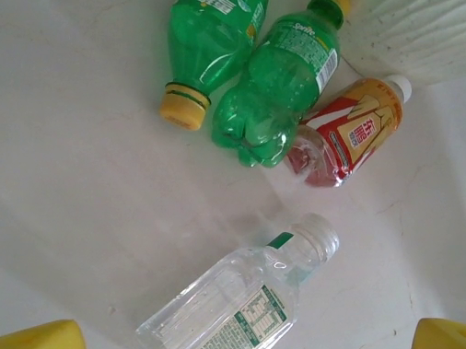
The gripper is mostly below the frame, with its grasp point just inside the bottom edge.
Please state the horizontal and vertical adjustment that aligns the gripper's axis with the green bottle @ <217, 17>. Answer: 0.018 m to the left / 0.079 m up
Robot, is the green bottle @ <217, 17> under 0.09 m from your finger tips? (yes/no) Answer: no
